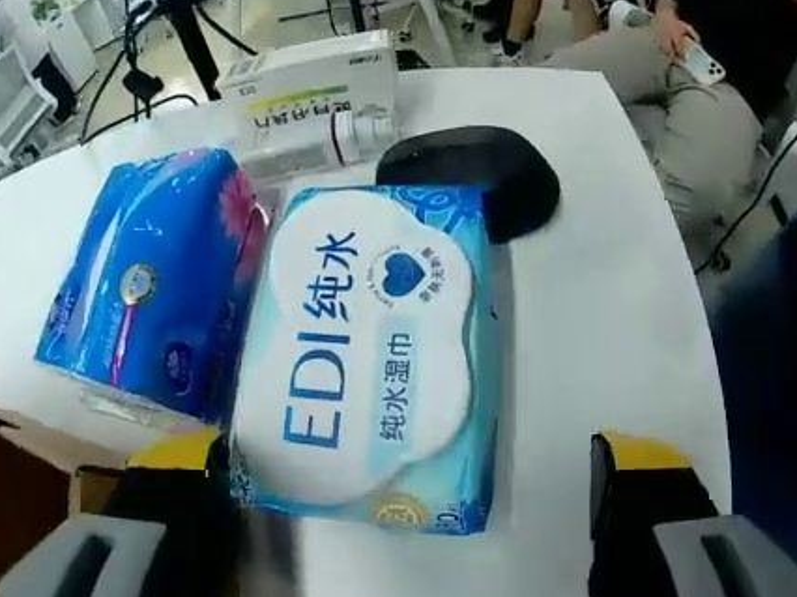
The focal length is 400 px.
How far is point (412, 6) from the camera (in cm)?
185.1
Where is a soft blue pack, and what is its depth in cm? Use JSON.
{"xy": [152, 298], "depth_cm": 14.6}
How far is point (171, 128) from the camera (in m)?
0.311
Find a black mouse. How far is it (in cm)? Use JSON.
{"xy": [494, 158], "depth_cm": 19.2}
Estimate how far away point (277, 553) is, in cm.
13.6
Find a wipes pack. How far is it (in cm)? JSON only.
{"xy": [369, 377], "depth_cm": 11.6}
